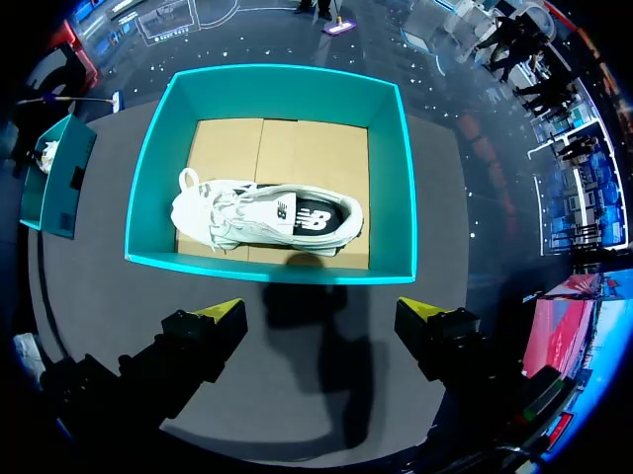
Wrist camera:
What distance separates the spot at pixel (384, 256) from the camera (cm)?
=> Around 30.8 centimetres
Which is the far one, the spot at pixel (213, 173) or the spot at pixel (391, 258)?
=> The spot at pixel (213, 173)
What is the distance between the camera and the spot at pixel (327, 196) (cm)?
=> Around 27.1 centimetres
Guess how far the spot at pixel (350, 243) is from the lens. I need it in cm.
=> Around 36.2 centimetres
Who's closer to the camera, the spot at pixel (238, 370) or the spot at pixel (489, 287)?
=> The spot at pixel (238, 370)
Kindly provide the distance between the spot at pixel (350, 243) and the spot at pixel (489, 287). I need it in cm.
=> Around 44.1 centimetres
